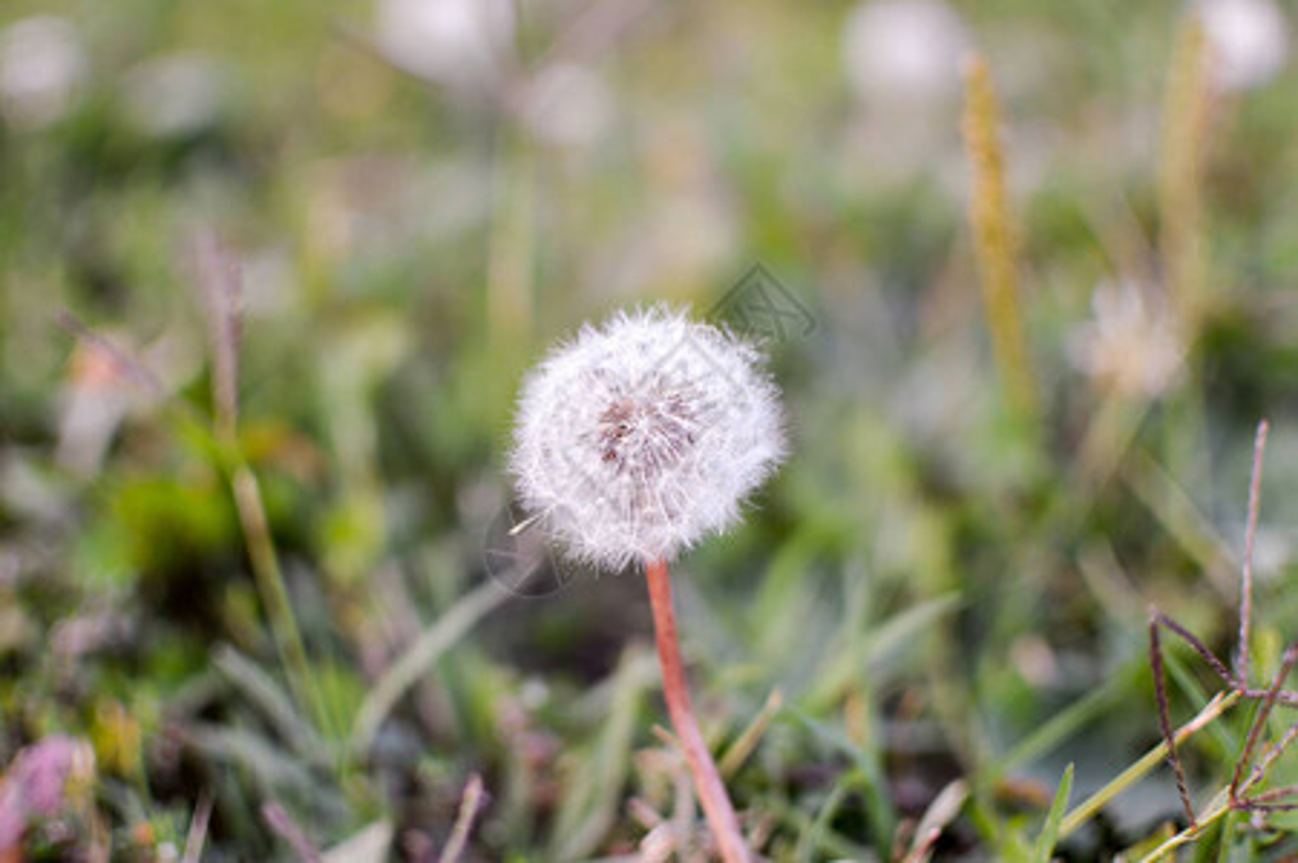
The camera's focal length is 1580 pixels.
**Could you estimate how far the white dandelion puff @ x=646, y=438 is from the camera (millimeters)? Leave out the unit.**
252

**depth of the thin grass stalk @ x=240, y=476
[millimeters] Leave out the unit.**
329

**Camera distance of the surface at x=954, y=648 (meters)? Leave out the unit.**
0.33

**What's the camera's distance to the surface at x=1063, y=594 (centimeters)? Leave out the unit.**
34

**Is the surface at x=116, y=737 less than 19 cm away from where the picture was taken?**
No

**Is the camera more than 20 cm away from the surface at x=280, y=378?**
Yes

